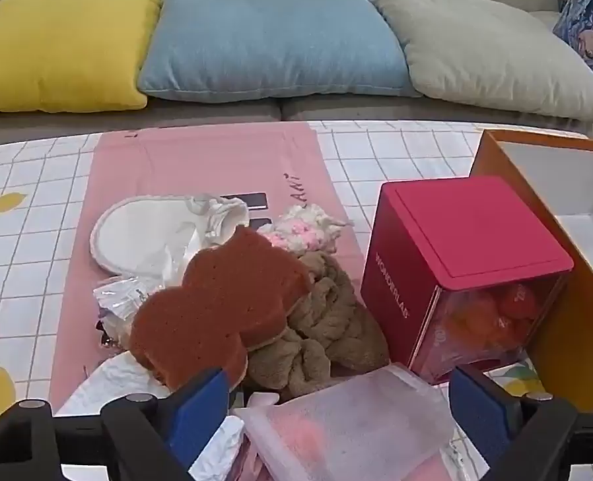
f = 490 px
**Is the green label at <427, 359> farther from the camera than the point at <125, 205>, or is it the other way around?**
The camera can't see the green label from here.

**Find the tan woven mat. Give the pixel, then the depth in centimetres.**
I can't tell, because I don't see any tan woven mat.

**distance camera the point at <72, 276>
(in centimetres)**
About 43.8cm

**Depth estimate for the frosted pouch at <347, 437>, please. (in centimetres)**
About 29.5cm

